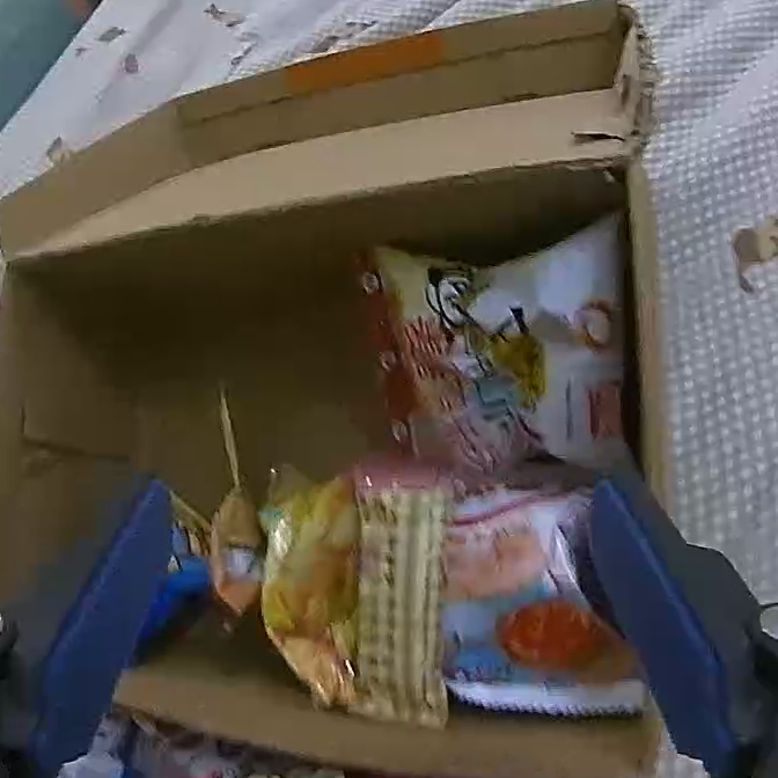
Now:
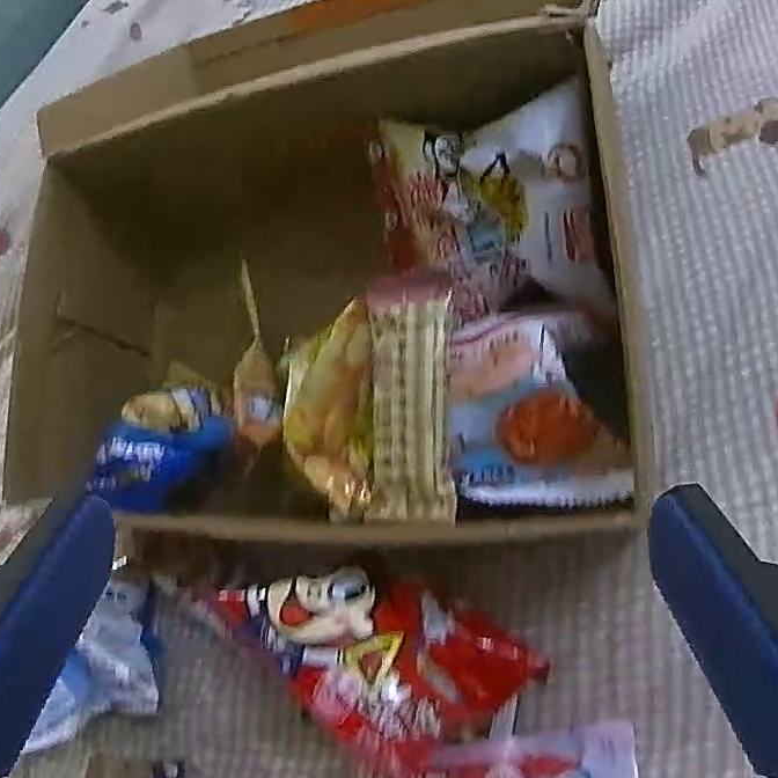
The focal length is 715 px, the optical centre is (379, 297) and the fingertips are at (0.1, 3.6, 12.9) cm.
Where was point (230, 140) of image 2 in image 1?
[209, 253]
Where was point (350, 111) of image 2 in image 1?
[342, 237]
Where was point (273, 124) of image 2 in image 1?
[256, 242]
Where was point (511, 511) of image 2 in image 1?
[507, 717]
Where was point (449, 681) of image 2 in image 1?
out of view
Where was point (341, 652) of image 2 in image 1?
out of view
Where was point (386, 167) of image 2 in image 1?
[383, 300]
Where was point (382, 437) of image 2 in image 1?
[368, 633]
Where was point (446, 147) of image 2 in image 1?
[453, 293]
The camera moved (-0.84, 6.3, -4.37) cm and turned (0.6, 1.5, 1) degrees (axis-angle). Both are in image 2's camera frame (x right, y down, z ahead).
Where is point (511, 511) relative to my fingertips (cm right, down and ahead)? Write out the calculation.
Match in image 1: (507, 717)
Lens distortion: too large to triangulate
Depth by eye ~ 25.5 cm
Right of the camera ~ 4.9 cm
Down from the camera ~ 8.0 cm
Offset = (right, down, depth) - fingertips = (4.9, 8.0, 25.5) - (0.1, 3.6, 12.9) = (4.8, 4.4, 12.6) cm
Between the fingers? no
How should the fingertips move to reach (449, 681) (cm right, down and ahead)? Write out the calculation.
Match in image 1: out of view, so can't triangulate
Depth by eye ~ 22.2 cm
Right of the camera ~ 2.4 cm
Down from the camera ~ 13.4 cm
Offset = (right, down, depth) - fingertips = (2.4, 13.4, 22.2) - (0.1, 3.6, 12.9) = (2.3, 9.8, 9.3) cm
Between the fingers? no
